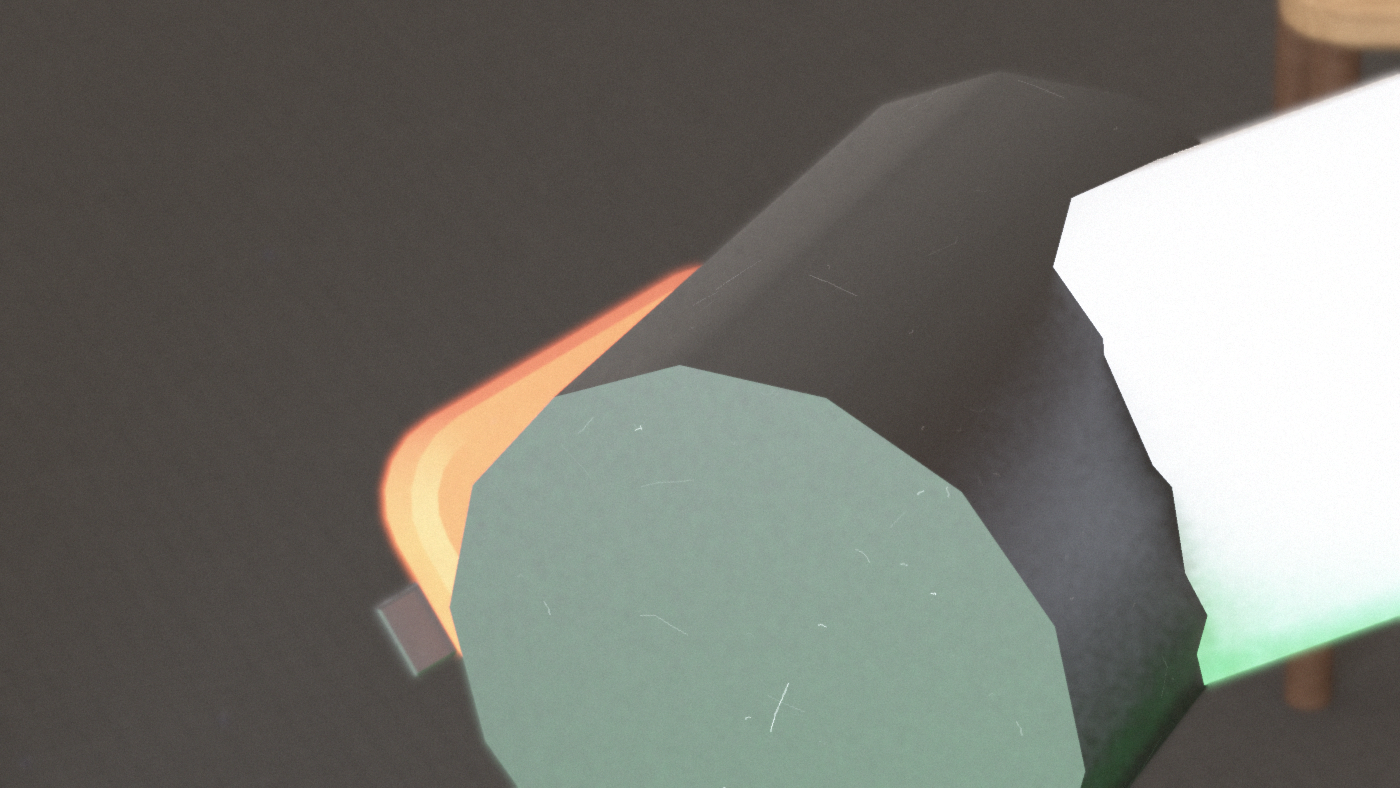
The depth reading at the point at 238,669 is 2.7 metres.
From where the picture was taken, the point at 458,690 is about 2.7 metres away.
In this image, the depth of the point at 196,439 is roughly 3.0 metres.
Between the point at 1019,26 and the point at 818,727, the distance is 3.1 metres.
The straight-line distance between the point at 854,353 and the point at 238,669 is 2.3 metres.
